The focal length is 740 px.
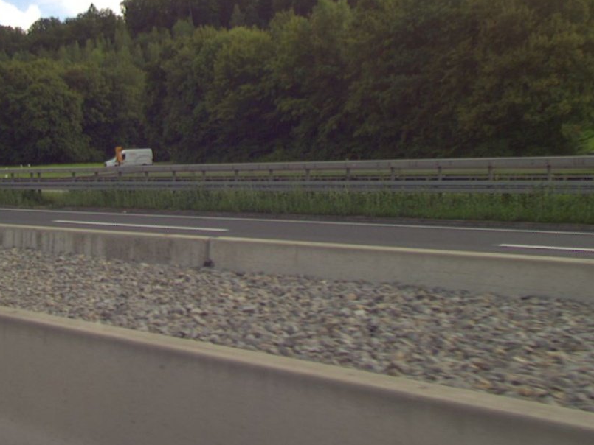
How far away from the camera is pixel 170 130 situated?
209ft

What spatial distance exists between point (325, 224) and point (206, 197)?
5733mm

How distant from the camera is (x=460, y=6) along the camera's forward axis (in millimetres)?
43449

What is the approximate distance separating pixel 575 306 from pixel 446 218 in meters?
15.6

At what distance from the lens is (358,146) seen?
52.8 metres

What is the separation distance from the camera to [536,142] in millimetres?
41834

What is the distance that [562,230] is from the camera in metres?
18.2

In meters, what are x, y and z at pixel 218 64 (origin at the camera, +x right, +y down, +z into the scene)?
(-6.44, -12.57, 59.40)

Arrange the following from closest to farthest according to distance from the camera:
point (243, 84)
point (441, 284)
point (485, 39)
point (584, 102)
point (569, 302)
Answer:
point (569, 302)
point (441, 284)
point (584, 102)
point (485, 39)
point (243, 84)

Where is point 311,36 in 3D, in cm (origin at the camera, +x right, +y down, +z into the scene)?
(96, -1283, 5238)

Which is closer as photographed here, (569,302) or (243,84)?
(569,302)

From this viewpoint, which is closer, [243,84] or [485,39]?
[485,39]

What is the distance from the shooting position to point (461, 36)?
4468 cm

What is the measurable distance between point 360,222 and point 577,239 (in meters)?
6.44

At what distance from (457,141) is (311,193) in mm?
24301

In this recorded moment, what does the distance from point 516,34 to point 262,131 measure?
78.7ft

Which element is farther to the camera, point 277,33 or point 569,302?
point 277,33

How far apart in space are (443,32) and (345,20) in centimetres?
1260

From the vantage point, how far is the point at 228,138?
63.2m

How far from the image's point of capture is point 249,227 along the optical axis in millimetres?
18949

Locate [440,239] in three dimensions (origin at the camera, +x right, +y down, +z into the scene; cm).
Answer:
(271, 28, 1526)

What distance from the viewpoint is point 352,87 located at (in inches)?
1954

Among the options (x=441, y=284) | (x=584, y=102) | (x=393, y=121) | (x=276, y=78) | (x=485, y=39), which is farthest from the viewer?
(x=276, y=78)
